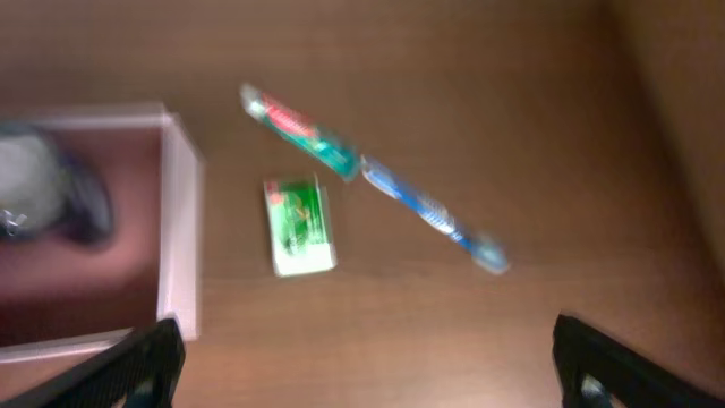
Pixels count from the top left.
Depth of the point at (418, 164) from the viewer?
17.6 in

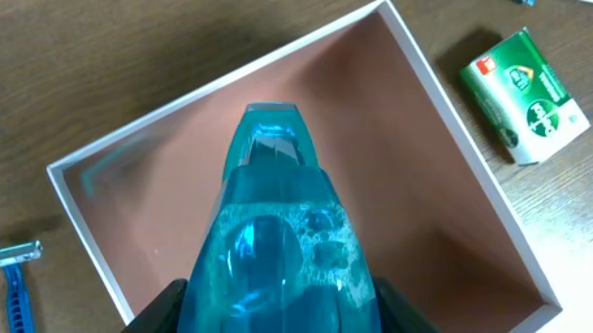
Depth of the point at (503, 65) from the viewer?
12.1 in

